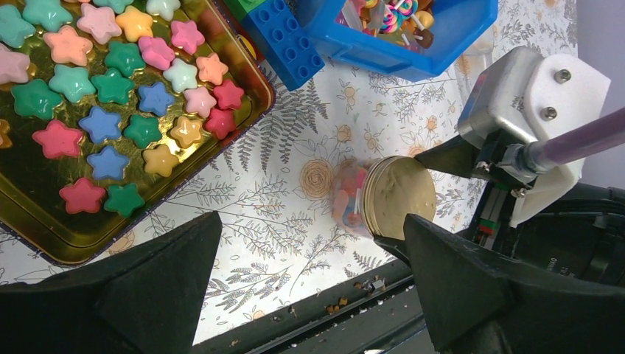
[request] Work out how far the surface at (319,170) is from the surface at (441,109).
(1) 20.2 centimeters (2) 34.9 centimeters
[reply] (1)
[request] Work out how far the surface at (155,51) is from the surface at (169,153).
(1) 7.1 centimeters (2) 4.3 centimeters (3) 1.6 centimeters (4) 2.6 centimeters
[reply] (1)
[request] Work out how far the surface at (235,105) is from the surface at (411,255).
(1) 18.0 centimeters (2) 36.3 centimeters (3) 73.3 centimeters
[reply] (1)
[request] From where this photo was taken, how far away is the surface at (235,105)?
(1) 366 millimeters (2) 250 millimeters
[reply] (2)
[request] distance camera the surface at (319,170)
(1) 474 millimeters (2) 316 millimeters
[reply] (2)
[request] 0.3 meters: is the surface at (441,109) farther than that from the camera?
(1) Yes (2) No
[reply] (1)
